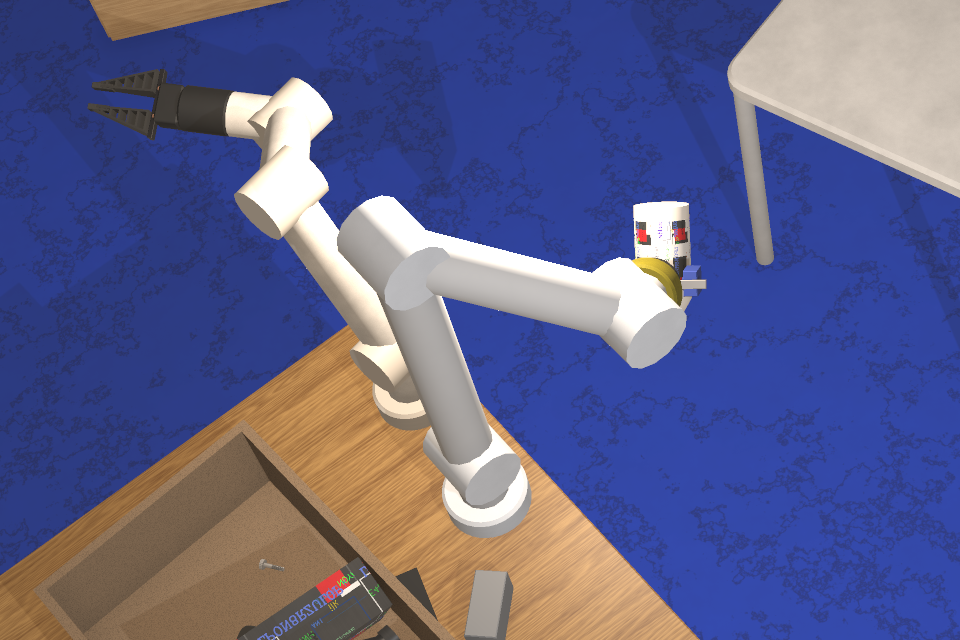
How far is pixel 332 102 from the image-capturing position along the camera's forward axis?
3.658 metres

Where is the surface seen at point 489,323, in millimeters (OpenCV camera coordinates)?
(15, 6, 3330)

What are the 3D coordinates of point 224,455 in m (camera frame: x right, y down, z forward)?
(-0.291, 0.154, 2.327)

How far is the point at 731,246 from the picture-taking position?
332.2cm

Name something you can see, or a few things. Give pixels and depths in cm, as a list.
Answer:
- block (489, 606): 222.7 cm

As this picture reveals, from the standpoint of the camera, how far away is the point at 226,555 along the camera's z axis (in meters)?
2.372

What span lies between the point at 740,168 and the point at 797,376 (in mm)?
420

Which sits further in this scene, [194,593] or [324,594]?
[194,593]

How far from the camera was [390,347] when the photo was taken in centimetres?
231.4

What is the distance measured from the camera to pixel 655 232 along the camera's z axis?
2.225 m

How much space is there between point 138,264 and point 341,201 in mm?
369

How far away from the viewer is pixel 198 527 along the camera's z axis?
7.799 ft

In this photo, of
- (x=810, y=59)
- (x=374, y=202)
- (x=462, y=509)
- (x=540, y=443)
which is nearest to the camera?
(x=374, y=202)

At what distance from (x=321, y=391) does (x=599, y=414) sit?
816 mm

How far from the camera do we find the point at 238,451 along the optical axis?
234.0 cm

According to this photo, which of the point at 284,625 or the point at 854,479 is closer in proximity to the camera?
the point at 284,625

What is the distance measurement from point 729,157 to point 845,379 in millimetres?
479

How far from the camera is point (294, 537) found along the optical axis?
236.8 centimetres
